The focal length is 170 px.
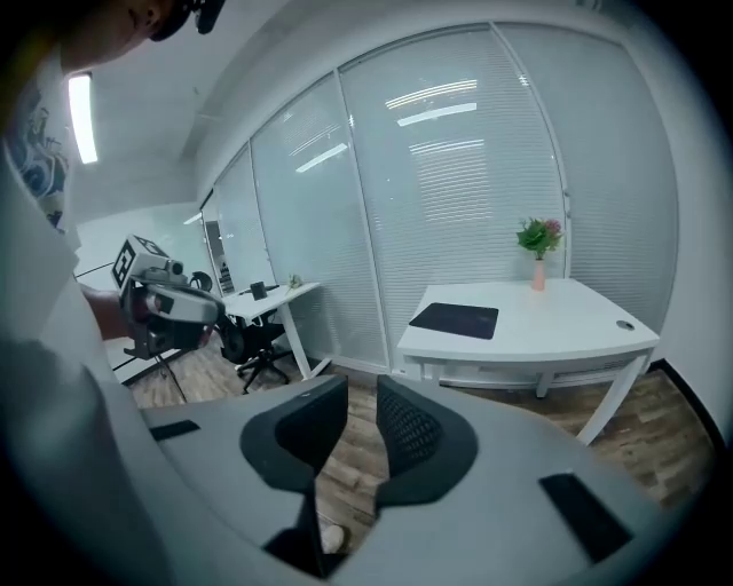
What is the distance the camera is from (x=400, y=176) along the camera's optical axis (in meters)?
0.883

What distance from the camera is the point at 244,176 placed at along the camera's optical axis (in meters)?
1.484

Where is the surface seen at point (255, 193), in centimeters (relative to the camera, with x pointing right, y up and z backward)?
(-113.0, 99.5, -145.4)

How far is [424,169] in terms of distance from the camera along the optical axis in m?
0.813

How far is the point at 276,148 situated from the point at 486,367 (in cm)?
203.4

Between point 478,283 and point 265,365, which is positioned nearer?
point 478,283

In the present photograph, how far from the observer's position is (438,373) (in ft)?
3.579

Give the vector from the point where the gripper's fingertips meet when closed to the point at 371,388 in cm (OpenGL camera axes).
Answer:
(4.4, -70.9, -114.7)

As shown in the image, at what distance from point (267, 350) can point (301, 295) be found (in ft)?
2.259

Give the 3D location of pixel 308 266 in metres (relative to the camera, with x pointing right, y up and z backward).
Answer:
(-0.483, 0.211, -1.388)

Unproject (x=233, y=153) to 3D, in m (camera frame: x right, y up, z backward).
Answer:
(-1.644, 1.693, -1.469)

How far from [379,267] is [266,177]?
55.33 inches

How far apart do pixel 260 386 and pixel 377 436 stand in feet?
3.887

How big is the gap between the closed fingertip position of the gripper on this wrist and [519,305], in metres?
0.714

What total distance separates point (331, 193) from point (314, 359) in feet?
5.142

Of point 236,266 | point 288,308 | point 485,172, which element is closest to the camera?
point 485,172

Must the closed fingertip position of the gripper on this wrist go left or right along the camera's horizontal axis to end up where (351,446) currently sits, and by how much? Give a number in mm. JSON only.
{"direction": "left", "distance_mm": 87}

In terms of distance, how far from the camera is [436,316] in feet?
1.955

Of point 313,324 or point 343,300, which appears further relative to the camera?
point 313,324

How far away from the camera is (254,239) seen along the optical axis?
5.436ft

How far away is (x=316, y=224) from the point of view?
4.045 ft

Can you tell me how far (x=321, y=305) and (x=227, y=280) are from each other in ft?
8.884

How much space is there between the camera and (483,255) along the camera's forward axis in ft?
2.648

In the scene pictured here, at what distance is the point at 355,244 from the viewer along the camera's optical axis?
3.723ft

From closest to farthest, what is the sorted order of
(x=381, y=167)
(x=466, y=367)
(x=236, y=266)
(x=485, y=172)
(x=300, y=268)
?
(x=485, y=172), (x=381, y=167), (x=466, y=367), (x=300, y=268), (x=236, y=266)

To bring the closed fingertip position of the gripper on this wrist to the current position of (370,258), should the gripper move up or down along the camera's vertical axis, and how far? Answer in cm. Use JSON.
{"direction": "up", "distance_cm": 27.0}

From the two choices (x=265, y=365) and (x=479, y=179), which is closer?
(x=479, y=179)
